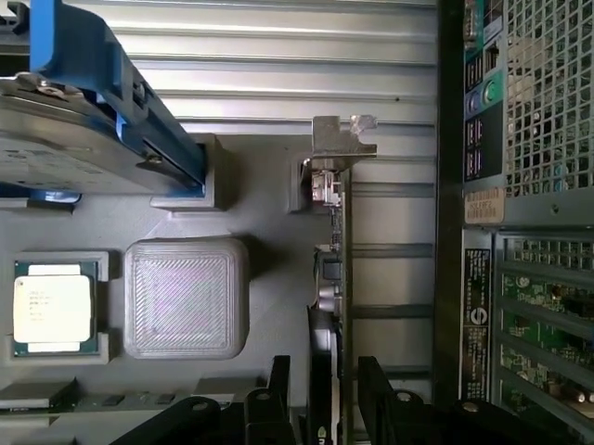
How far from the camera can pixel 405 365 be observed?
0.234 meters

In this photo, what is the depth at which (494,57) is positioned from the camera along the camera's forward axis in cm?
18.9

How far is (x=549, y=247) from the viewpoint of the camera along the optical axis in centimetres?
17.7

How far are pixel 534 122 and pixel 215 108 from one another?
0.174 metres

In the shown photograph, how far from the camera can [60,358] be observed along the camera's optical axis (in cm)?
20.4

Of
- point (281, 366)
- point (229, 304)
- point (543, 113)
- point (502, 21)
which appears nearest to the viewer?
point (229, 304)

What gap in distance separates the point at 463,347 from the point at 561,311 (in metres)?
0.064

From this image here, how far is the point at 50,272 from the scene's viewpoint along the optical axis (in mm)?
204

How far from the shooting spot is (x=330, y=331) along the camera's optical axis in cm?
15.3

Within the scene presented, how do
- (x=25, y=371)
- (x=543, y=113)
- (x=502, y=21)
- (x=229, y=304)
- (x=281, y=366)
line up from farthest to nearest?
(x=25, y=371)
(x=502, y=21)
(x=543, y=113)
(x=281, y=366)
(x=229, y=304)

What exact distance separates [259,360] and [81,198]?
0.146m

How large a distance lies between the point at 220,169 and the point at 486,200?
0.144 meters

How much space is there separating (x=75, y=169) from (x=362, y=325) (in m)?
0.180

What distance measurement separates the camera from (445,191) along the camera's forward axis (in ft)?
0.719

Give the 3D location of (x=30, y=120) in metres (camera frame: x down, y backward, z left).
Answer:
(-0.026, -0.088, 0.065)

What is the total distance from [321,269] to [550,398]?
128 mm

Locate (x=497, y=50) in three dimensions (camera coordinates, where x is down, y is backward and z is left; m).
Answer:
(-0.091, -0.187, -0.104)

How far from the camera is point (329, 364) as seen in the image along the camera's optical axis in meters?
0.152

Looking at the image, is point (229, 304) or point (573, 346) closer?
point (229, 304)

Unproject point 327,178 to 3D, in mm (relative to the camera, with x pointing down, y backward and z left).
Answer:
(-20, -153, -13)

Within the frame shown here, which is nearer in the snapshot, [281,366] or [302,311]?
[281,366]

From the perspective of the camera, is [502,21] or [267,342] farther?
[267,342]

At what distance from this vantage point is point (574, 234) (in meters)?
0.157
